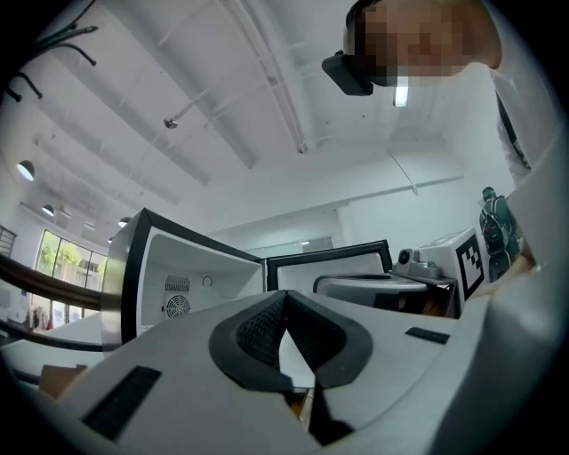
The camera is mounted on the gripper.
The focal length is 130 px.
**In this picture, how far from the camera is the spot at (175, 214)?**
3.57 m

**Which of the spot at (215, 217) and the spot at (176, 243) is at the front, depth-wise?**
the spot at (176, 243)

**Depth estimate for the spot at (196, 167), please.**
2.74 m

**distance camera the spot at (354, 136)**
2.24 m

**how far is the spot at (176, 243) from the spot at (215, 217) in real life**
2.90 m

**Do you think the spot at (331, 213) or the spot at (301, 111) is closer to the camera?**
the spot at (301, 111)

